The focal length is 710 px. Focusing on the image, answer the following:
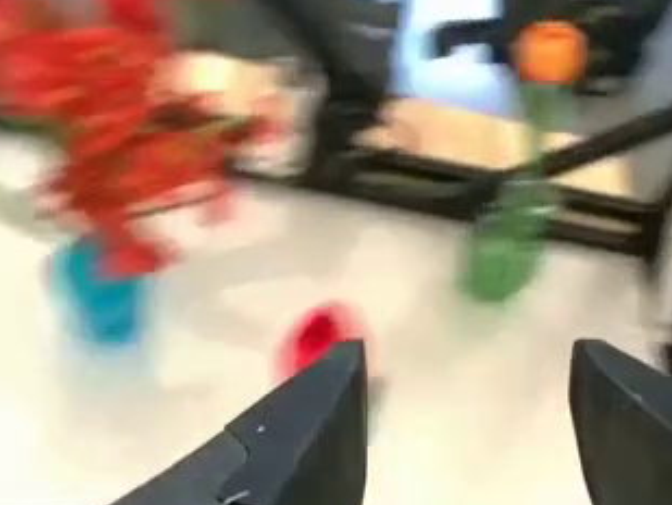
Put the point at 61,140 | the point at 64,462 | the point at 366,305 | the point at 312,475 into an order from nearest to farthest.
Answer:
the point at 312,475
the point at 61,140
the point at 64,462
the point at 366,305

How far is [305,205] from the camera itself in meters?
0.743

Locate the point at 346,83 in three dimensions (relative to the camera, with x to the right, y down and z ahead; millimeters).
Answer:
(12, -153, 644)

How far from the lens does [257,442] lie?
0.240 feet

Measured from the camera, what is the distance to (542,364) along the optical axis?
2.176 ft

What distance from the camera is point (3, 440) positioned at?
0.552 metres

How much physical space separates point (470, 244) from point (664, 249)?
8.34 inches

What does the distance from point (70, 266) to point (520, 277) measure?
0.386 m

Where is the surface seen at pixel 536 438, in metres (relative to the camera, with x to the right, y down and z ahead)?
(0.179, 0.166, 0.614)

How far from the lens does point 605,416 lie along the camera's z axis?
0.288 ft

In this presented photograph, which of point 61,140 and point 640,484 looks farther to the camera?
point 61,140

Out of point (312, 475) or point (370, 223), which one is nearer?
point (312, 475)

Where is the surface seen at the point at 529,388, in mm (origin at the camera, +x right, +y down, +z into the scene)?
(182, 127, 646)

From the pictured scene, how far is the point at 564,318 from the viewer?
701mm

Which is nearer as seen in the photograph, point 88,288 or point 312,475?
point 312,475

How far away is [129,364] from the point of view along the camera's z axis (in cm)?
60.4

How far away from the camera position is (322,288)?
681 mm

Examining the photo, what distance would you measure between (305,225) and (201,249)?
0.107 meters

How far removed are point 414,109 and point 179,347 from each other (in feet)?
1.377

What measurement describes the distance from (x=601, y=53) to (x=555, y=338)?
28.9 centimetres

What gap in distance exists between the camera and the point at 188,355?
61.7 centimetres

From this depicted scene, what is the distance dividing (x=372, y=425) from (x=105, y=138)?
0.339 metres

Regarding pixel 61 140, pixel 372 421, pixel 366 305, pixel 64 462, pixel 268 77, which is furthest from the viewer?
pixel 268 77
